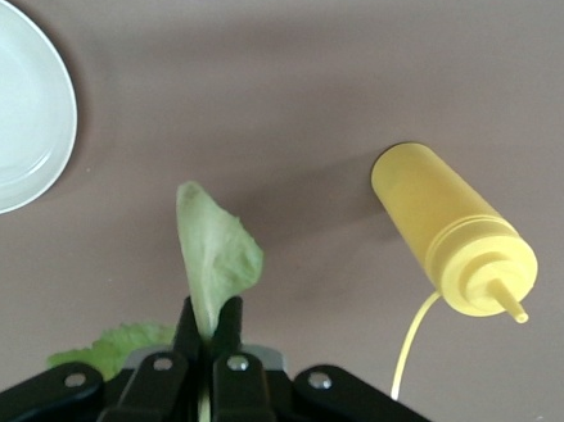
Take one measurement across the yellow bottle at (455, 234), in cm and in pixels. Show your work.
True size: about 6.2 cm
Endpoints: (422, 268), (487, 204)
Apparent size = sqrt((487 - 422)^2 + (268 - 204)^2) = 91 px
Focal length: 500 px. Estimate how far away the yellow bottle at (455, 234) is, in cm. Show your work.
Distance from the camera = focal length * true size / apparent size = 500 * 6.2 / 91 = 34.1 cm
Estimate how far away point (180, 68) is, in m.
0.42
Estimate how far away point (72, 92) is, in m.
0.40
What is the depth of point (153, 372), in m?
0.11
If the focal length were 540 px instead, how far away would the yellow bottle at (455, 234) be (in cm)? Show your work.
Distance from the camera = focal length * true size / apparent size = 540 * 6.2 / 91 = 36.8 cm
